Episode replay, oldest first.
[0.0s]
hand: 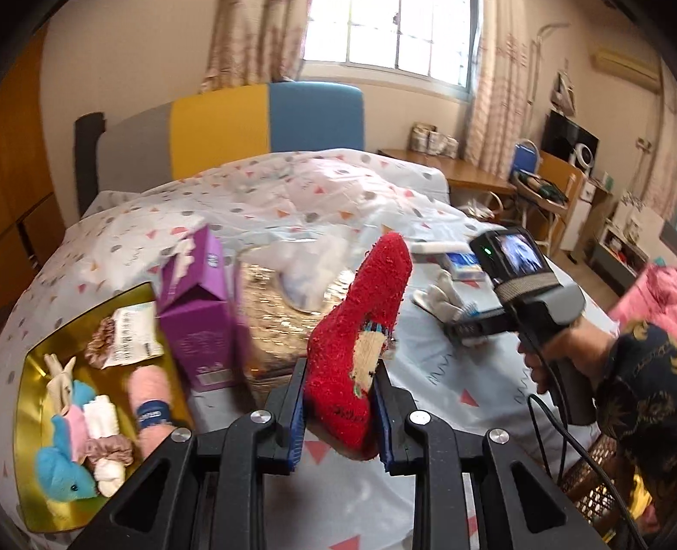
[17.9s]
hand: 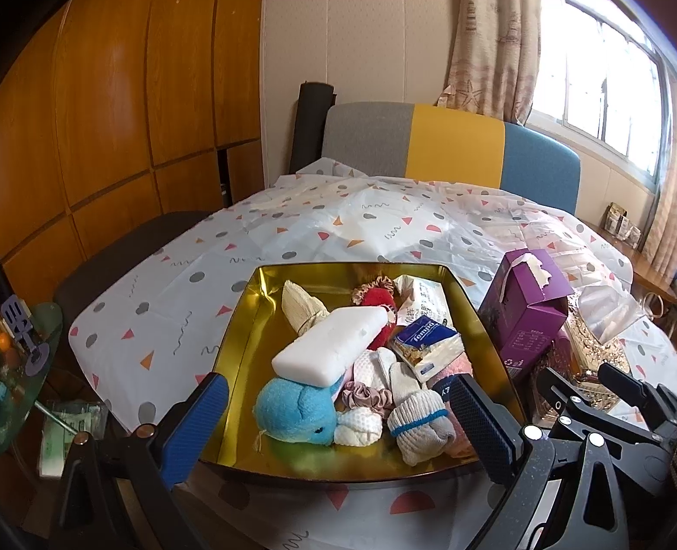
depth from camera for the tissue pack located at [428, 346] I'd say 223 millimetres.
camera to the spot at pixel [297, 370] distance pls I'd say 178 millimetres.
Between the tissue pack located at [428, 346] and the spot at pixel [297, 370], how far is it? The distance is about 119 millimetres.
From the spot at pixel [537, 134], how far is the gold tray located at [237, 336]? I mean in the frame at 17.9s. About 1220 millimetres apart.
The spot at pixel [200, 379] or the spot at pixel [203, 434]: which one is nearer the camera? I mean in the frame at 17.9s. The nearer one is the spot at pixel [203, 434].
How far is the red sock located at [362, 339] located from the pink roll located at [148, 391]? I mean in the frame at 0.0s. Around 224 millimetres.
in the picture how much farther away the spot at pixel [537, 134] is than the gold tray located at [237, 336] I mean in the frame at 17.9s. 459 millimetres.
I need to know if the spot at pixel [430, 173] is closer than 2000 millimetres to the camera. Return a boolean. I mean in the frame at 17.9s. true
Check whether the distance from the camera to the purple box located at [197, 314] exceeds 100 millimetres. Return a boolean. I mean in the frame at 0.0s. true
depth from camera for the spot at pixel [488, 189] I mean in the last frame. It's about 847 millimetres away.
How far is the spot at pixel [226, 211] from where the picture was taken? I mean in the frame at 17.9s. It's 735 millimetres away.
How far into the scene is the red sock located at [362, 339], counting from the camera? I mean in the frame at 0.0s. It's 98 millimetres away.
